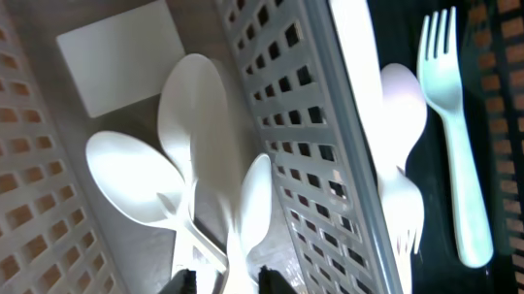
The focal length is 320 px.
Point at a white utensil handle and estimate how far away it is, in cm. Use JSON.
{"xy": [473, 237], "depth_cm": 19.5}
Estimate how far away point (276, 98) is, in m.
0.135
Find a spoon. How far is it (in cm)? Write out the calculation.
Position in the image: (137, 178)
Endpoints: (93, 135), (225, 268)
Apparent size = √((225 − 93)² + (268 − 135)²) = 187 px
Actual size ≈ 10.6 cm
Distance from the camera = focal length × actual size ÷ apparent size = 320 × 10.6 ÷ 187 = 18.1 cm
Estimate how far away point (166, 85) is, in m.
0.168
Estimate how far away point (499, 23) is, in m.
0.150
